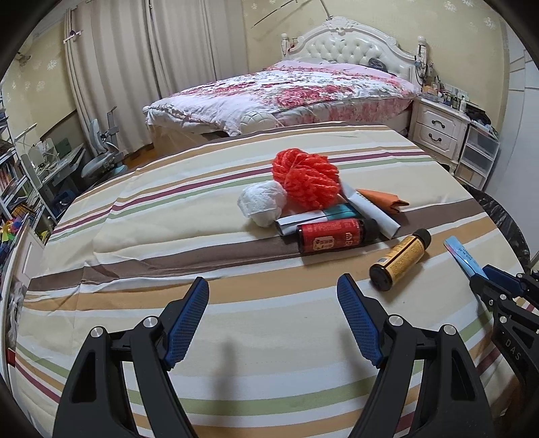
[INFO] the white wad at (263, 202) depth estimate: 18.2 centimeters
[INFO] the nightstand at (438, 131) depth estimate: 116.8 centimeters
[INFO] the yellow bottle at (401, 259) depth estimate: 13.4 centimeters
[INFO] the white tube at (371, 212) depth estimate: 17.8 centimeters
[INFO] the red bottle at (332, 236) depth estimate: 16.1 centimeters
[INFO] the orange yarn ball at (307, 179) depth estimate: 18.9 centimeters
